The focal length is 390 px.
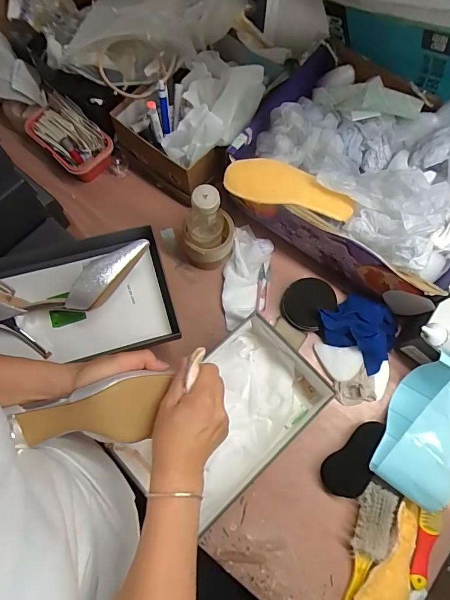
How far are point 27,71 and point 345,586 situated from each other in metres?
1.026

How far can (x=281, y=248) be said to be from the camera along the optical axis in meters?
0.741

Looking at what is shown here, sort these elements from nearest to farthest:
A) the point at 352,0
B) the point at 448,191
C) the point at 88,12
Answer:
the point at 352,0
the point at 448,191
the point at 88,12

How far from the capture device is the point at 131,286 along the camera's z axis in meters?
0.607

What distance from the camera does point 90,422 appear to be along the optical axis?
407mm

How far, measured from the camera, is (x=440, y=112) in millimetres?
653

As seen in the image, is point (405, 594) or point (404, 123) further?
point (404, 123)

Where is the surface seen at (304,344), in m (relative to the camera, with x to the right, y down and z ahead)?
(0.138, 0.079, 0.681)

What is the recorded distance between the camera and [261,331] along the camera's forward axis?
647mm

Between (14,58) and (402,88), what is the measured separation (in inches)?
27.52

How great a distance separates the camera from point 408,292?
0.603 m

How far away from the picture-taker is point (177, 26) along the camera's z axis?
66.7 cm

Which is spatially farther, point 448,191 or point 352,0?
point 448,191

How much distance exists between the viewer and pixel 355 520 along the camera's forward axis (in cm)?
59.1

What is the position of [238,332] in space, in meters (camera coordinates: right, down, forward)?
(0.021, 0.052, 0.624)

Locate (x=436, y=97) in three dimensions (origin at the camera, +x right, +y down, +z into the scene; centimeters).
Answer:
(36.0, -34.3, 66.3)

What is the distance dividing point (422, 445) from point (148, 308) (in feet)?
1.490

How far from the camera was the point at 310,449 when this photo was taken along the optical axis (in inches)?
24.79

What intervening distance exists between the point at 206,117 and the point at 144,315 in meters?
0.324

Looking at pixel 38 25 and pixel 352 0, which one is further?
pixel 38 25

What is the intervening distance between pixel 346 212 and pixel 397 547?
51.9 centimetres

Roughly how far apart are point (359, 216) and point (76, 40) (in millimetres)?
561

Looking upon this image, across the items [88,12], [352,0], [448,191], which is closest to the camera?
[352,0]
